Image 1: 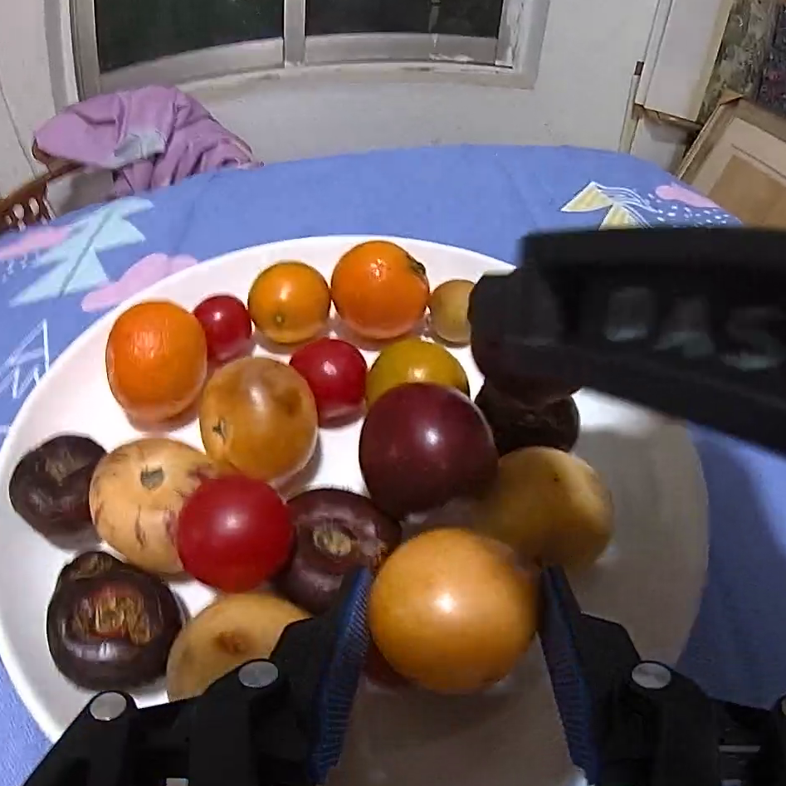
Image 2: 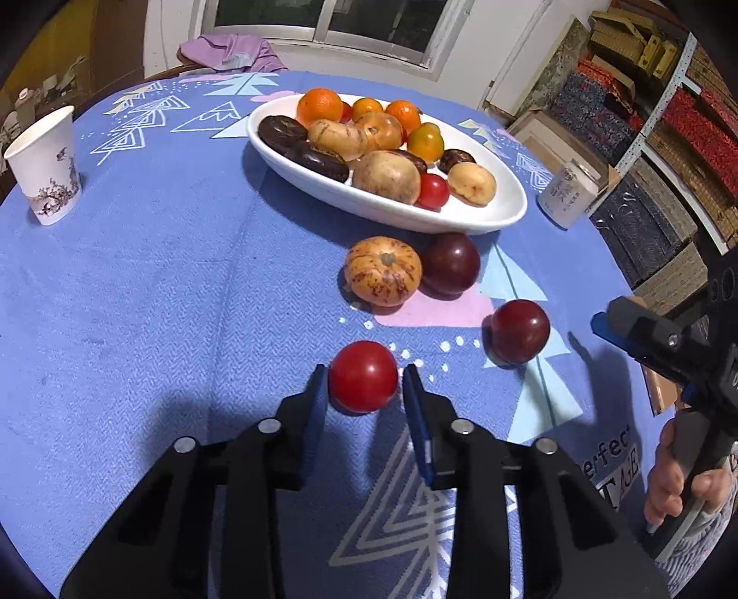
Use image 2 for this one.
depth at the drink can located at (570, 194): 27.5 cm
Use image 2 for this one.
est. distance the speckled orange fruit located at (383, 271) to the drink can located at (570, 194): 31.7 cm
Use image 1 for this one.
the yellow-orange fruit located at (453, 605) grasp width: 3.7 cm
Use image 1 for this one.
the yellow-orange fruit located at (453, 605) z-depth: 10.0 cm
